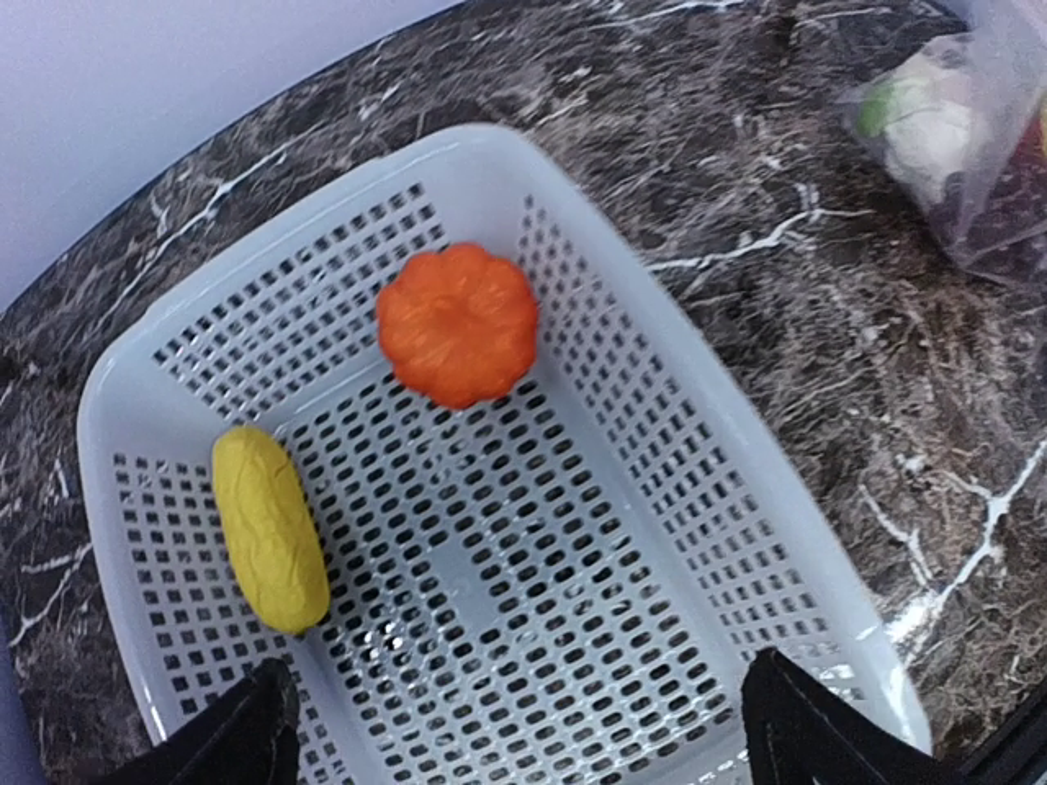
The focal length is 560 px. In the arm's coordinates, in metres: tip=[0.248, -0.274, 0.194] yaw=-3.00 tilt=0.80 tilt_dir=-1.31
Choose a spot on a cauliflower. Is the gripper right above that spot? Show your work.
Cauliflower: pixel (930, 133)
Spot straight below the gripper: (566, 636)
Gap right in the image ≈ 0.242 m
Gap up in the image ≈ 0.248 m
Image right, in the arm's axes = (cos(yaw), sin(yaw)) = (cos(-3.00), sin(-3.00)) = (-0.990, -0.141)
Image up, in the arm's axes = (-sin(yaw), cos(yaw)) = (0.141, -0.990)
Move = gap right × image right + gap up × image up = 0.242 × (-0.990, -0.141) + 0.248 × (0.141, -0.990) = (-0.205, -0.280) m
Goal = tip + move = (0.248, -0.274) + (-0.205, -0.280) = (0.043, -0.554) m
Length of the move = √((-0.205)² + (-0.280)²) = 0.347 m
Lined up (within 0.02 m)? 0.347 ≥ 0.02, so no
